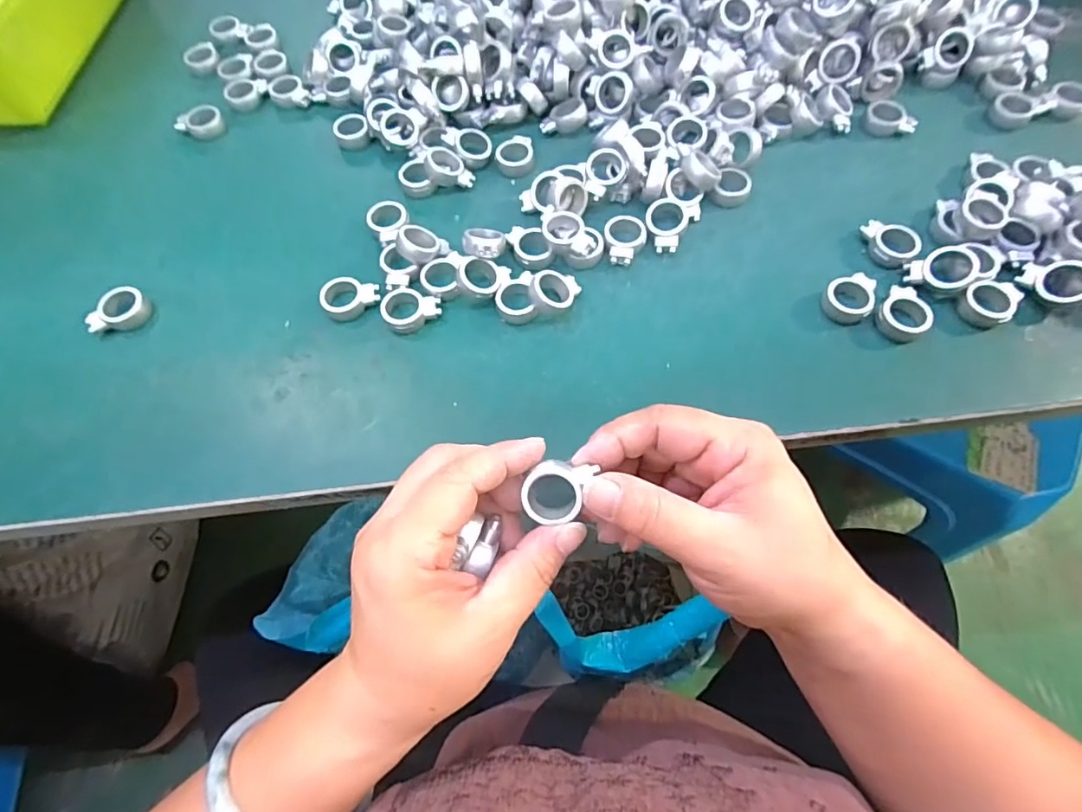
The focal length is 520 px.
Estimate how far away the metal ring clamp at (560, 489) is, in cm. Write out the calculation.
Endpoints: (528, 473), (599, 473)
Actual span ≈ 2.9 cm
Apparent span = 599 - 528 = 71 px
Depth = focal length · actual span / apparent span = 520 · 2.9 / 71 = 21.2 cm
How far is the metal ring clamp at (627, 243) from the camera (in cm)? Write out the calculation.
Endpoints: (625, 215), (625, 266)
Actual span ≈ 3.1 cm
Apparent span = 266 - 215 = 51 px
Depth = focal length · actual span / apparent span = 520 · 3.1 / 51 = 31.6 cm
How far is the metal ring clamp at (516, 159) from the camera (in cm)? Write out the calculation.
Endpoints: (514, 135), (514, 178)
Actual span ≈ 2.9 cm
Apparent span = 178 - 135 = 43 px
Depth = focal length · actual span / apparent span = 520 · 2.9 / 43 = 35.1 cm
